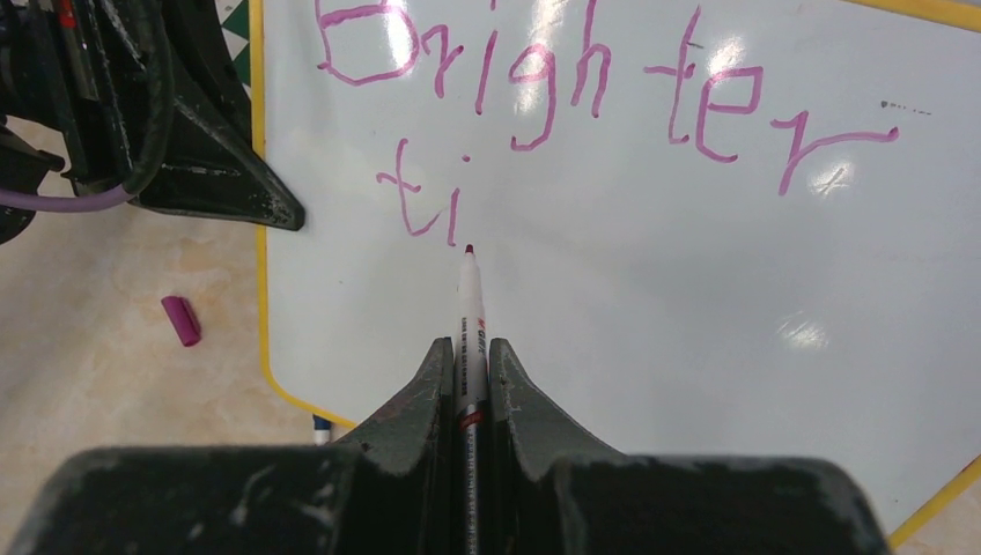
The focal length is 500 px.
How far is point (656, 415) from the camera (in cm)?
24.0
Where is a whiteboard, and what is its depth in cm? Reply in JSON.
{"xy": [706, 187], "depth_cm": 18.6}
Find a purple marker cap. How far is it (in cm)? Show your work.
Position in the image: (182, 317)
Endpoints: (172, 296), (196, 344)
Apparent size = √((196 - 172)² + (344 - 296)²) = 54 px
Actual size ≈ 4.1 cm
Depth = focal length · actual size / apparent size = 500 · 4.1 / 54 = 38.0 cm
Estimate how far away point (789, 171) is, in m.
0.18
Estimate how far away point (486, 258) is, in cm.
22.6
